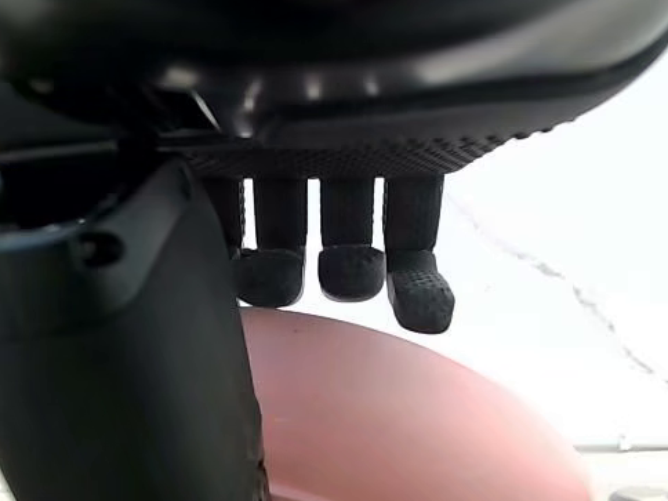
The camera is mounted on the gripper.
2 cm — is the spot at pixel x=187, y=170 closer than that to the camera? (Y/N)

N.

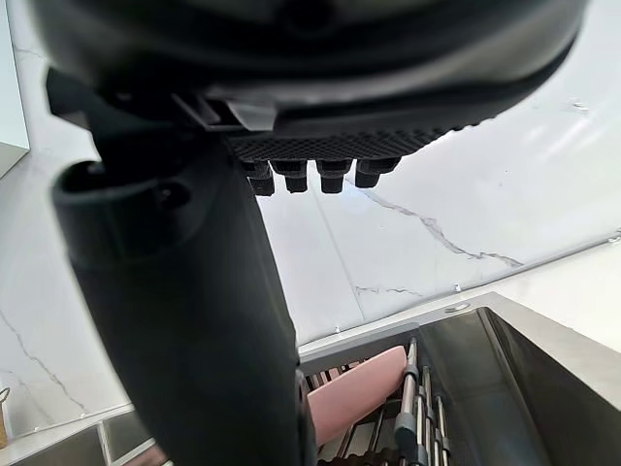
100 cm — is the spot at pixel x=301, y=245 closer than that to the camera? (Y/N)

Y.

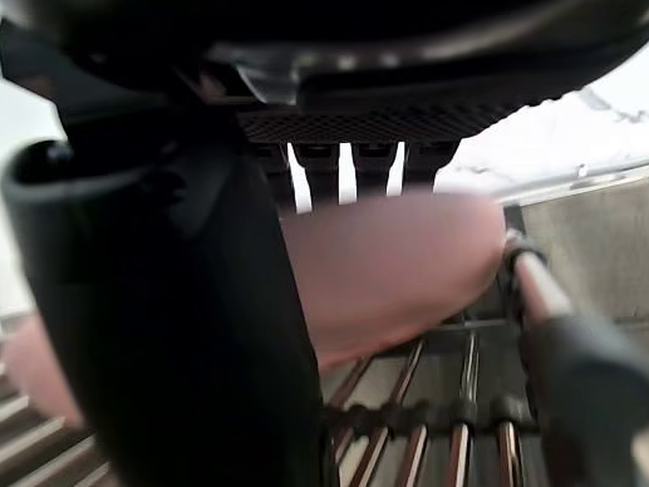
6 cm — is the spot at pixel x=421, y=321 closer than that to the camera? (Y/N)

N.

